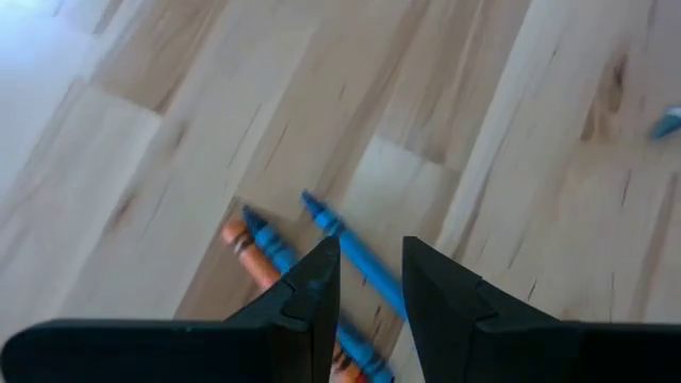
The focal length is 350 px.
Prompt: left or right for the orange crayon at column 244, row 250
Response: left

